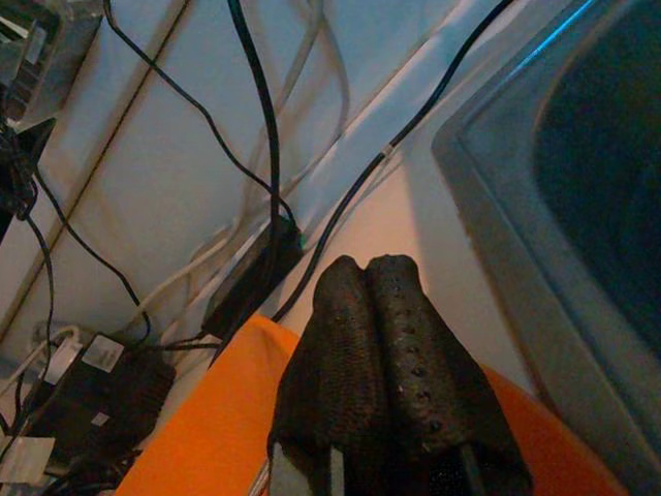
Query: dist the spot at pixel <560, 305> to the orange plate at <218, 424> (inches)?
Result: 6.3 inches
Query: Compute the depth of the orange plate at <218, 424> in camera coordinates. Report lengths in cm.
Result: 19.9 centimeters
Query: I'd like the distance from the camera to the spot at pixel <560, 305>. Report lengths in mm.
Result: 144 millimeters
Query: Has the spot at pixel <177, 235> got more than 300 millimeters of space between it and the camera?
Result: Yes
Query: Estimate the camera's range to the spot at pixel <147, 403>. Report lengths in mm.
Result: 460 millimeters
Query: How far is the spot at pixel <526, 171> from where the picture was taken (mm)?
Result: 204 millimeters
